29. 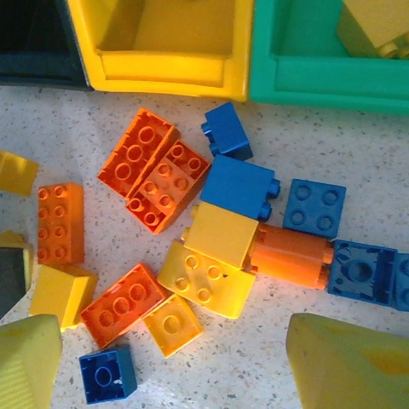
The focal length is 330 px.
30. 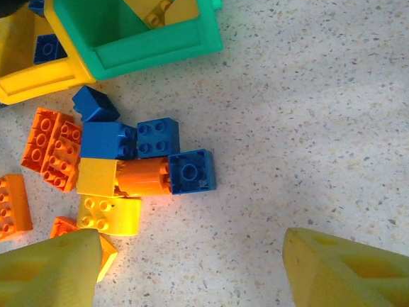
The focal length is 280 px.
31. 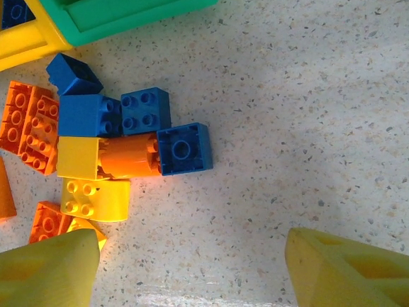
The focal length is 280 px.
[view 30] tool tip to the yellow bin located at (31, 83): 25.4 centimeters
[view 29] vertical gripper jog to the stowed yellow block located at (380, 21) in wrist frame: up by 8.4 centimeters
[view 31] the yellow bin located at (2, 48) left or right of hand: left
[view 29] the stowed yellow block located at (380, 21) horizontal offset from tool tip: right by 12.0 centimeters
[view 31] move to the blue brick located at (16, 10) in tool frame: left by 15.9 centimeters, up by 6.7 centimeters, forward by 20.7 centimeters
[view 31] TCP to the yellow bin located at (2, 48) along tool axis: 17.4 centimeters
